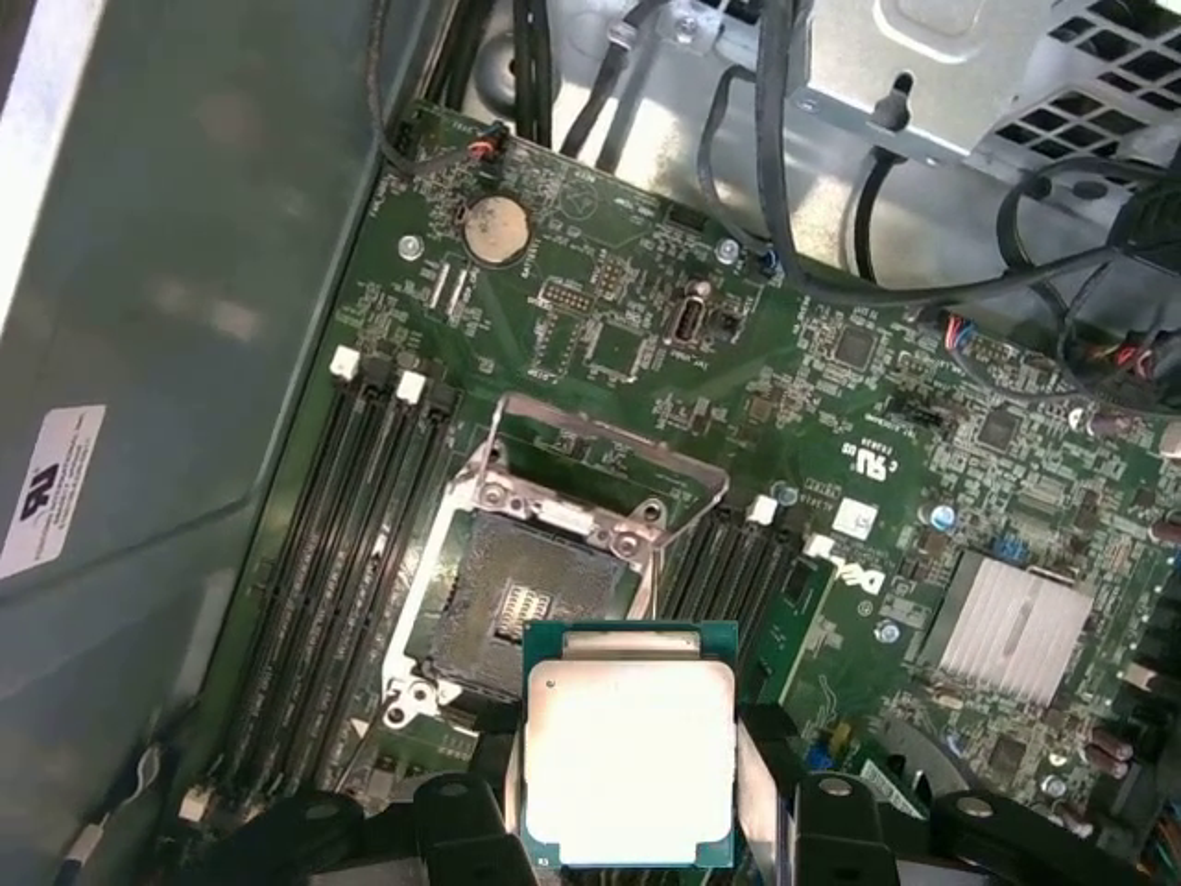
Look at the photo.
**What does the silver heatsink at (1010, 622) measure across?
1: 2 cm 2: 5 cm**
2: 5 cm

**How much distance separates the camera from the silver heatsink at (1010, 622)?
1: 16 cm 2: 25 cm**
2: 25 cm

